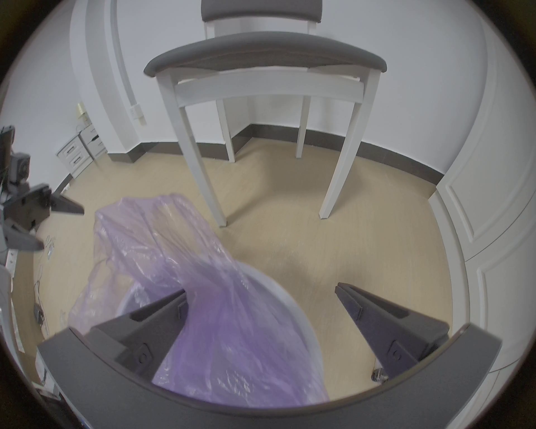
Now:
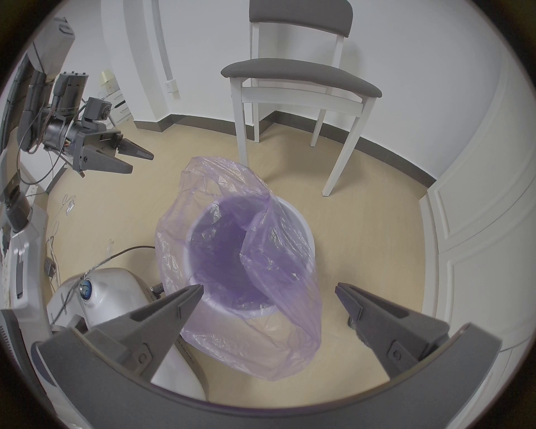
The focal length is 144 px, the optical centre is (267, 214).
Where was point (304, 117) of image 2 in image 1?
[285, 126]
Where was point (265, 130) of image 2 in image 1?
[242, 147]
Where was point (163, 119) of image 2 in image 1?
[133, 149]
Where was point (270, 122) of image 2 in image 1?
[246, 138]
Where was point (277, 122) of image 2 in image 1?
[254, 136]
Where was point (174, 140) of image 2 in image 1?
[145, 170]
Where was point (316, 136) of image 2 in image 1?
[301, 146]
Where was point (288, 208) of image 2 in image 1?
[264, 286]
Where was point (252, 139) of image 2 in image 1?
[226, 159]
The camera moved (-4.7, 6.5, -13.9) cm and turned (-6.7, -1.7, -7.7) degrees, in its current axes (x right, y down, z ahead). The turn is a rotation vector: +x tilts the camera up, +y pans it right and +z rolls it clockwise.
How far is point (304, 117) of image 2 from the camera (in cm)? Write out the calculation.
Match in image 1: (285, 126)
Lens distortion: too large to triangulate
Depth ≈ 80.9 cm
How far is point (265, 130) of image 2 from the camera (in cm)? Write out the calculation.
Match in image 1: (242, 147)
Lens distortion: too large to triangulate
Depth ≈ 86.4 cm
